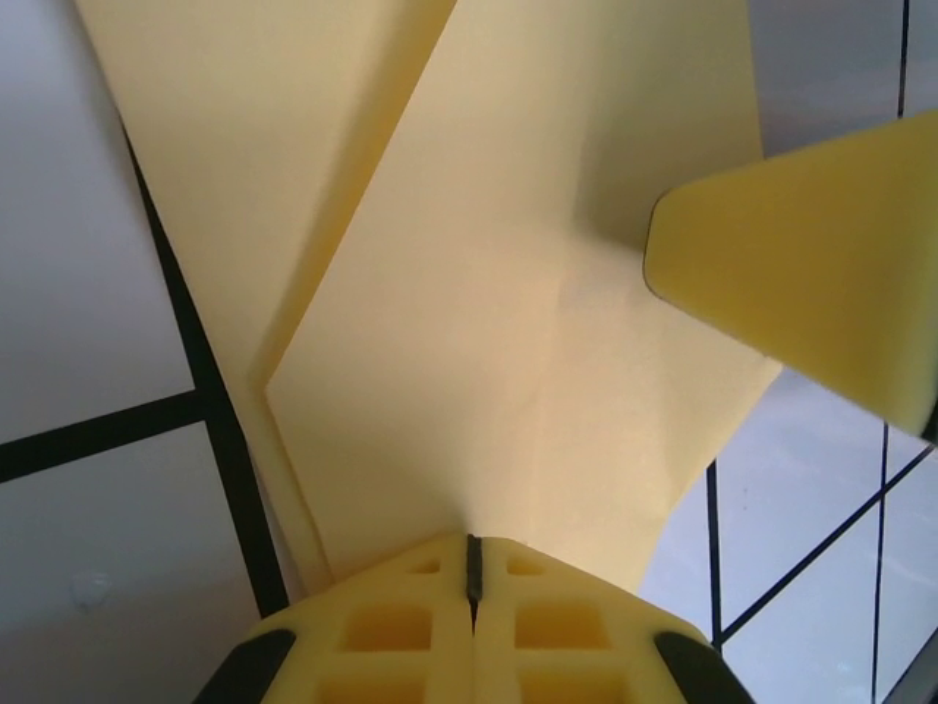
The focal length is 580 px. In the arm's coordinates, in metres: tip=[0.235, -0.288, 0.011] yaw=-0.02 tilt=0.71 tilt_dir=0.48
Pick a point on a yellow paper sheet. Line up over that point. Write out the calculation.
Yellow paper sheet: at (487, 377)
Going straight down, the gripper lands at: (461, 557)
Error right in the image ≈ 0.003 m
Error up in the image ≈ 0.031 m
Image right, in the arm's axes = (cos(yaw), sin(yaw)) = (cos(-0.02), sin(-0.02)) = (1.000, -0.020)
Image up, in the arm's axes = (-sin(yaw), cos(yaw)) = (0.020, 1.000)
Move = error right * image right + error up * image up = 0.003 * (1.000, -0.020) + 0.031 * (0.020, 1.000) = (0.004, 0.031) m
Goal = tip + move = (0.235, -0.288) + (0.004, 0.031) = (0.239, -0.257) m
Distance to move = sqrt(0.004^2 + 0.031^2) = 0.031 m
Lined up before the move (within 0.02 m)? 0.031 >= 0.02, so no
